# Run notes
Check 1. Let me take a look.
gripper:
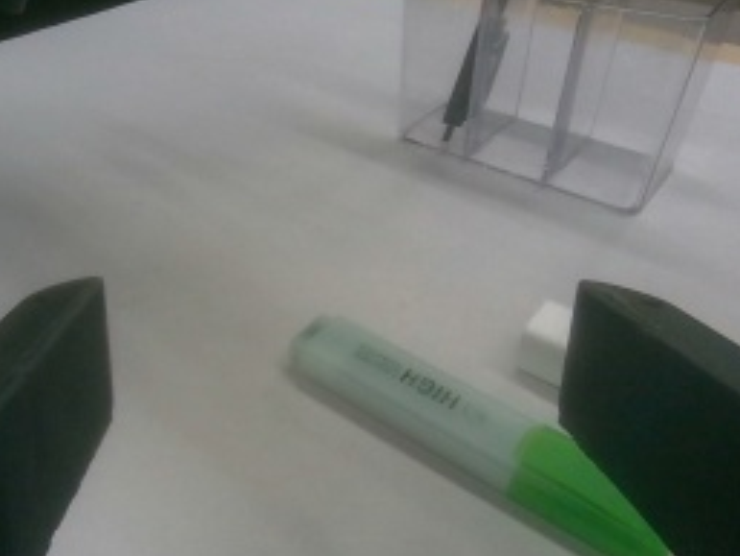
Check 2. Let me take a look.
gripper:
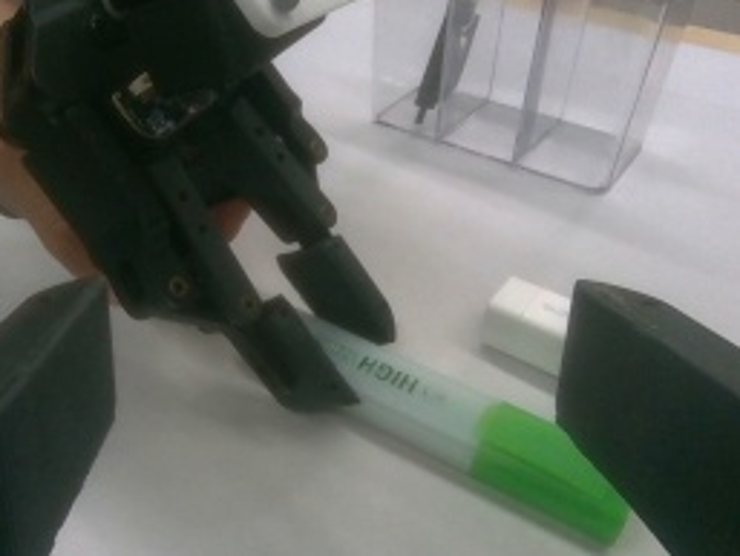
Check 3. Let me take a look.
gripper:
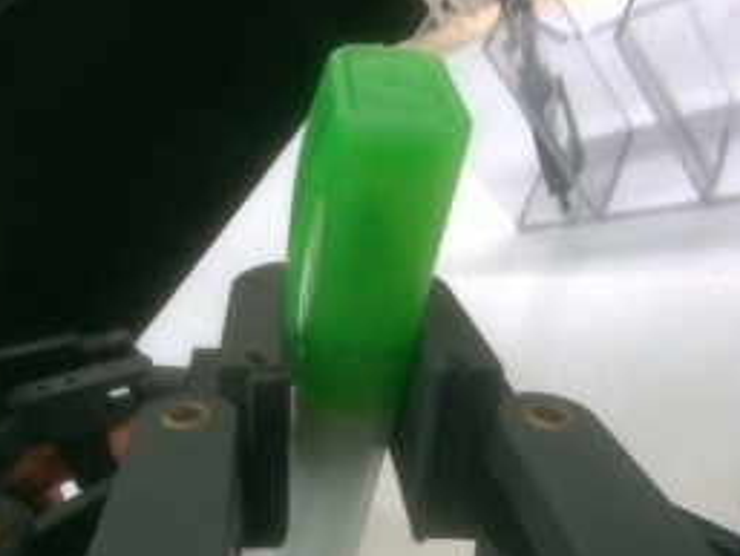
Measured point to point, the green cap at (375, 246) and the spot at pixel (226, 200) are 1363 mm apart.
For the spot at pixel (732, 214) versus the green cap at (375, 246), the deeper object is the spot at pixel (732, 214).
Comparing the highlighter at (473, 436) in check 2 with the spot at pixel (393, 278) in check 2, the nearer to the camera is the highlighter at (473, 436) in check 2.
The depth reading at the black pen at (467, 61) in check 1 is 298 mm.
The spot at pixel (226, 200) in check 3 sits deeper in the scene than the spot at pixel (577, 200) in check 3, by 1107 mm.
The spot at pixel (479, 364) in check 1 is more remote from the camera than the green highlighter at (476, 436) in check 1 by 40 mm.
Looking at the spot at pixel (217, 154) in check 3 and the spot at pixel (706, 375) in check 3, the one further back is the spot at pixel (217, 154) in check 3.
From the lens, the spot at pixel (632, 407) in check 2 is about 90 mm away.
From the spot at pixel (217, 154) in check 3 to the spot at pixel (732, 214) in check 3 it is 1250 mm.
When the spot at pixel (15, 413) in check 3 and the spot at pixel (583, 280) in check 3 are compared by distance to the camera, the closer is the spot at pixel (15, 413) in check 3.
